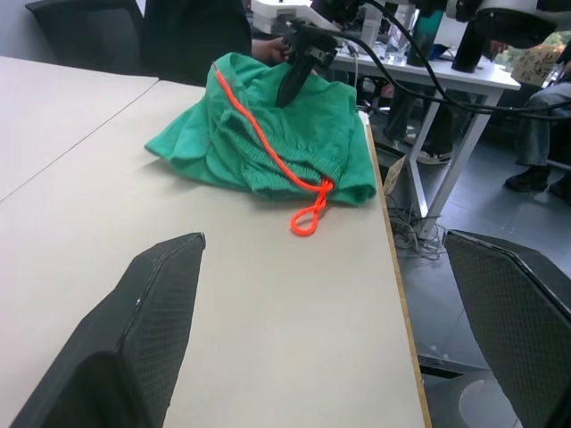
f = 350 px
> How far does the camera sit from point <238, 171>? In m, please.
0.37 m
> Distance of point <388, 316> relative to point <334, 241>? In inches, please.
3 in
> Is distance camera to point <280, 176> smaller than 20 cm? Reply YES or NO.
NO
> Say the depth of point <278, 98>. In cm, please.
42 cm
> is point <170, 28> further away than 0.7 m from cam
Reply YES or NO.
YES
